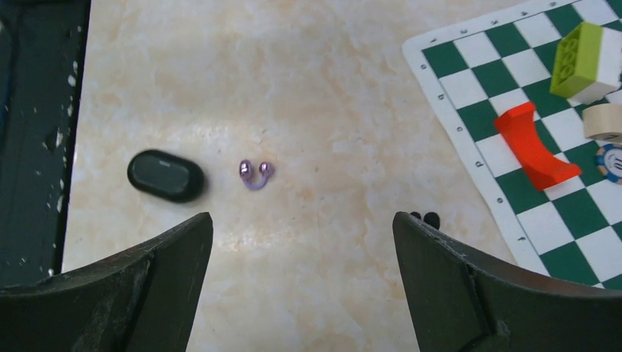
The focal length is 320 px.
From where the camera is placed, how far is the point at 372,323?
25.1 cm

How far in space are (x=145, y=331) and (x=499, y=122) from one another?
1.052ft

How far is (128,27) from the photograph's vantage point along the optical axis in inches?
13.15

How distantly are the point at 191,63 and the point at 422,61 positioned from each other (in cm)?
23.7

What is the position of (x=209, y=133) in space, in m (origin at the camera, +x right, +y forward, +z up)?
(-0.096, 0.299, 0.043)

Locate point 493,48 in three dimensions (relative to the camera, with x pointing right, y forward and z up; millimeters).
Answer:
(191, 329, 137)

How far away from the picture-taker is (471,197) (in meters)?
0.283

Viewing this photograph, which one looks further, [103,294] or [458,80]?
[458,80]

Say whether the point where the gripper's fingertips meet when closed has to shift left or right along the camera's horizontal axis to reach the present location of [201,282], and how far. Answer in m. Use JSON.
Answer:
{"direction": "left", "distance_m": 0.042}

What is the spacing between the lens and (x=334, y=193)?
283 mm

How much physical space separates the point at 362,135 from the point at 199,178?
0.152 metres

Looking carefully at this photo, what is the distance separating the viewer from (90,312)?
65mm

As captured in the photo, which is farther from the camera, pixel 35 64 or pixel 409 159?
pixel 35 64

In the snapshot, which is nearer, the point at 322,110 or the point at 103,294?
the point at 103,294

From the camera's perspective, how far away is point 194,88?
31.3 cm

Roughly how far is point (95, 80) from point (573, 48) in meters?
0.473

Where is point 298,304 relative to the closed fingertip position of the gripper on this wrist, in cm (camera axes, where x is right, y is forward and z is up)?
(-0.6, 10.6, -8.1)

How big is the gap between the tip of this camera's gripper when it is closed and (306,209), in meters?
0.129

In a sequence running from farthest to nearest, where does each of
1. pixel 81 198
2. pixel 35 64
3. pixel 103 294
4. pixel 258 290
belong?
pixel 35 64, pixel 81 198, pixel 258 290, pixel 103 294

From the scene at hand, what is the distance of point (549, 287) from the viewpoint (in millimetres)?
69

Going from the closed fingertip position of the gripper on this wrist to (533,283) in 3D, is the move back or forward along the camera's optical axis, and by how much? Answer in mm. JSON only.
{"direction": "back", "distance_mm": 75}

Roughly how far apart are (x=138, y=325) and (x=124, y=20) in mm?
362

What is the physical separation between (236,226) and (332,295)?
0.325 feet

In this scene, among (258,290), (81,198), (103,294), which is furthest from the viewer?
(81,198)

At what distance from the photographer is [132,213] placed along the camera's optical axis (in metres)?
0.275

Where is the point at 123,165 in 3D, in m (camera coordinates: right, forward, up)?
(-0.172, 0.288, 0.012)

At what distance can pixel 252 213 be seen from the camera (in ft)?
0.908
